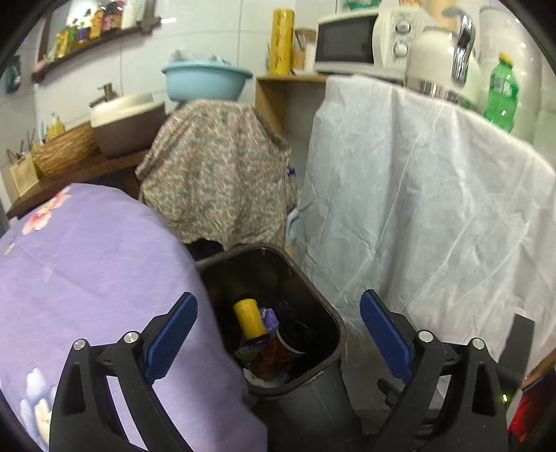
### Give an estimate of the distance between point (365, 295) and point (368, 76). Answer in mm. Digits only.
609

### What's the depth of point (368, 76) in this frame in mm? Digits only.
434

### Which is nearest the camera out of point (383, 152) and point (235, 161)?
point (383, 152)

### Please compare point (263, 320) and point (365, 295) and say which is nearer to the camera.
point (365, 295)

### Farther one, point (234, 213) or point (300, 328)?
point (234, 213)

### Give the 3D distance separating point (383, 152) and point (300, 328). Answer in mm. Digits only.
409

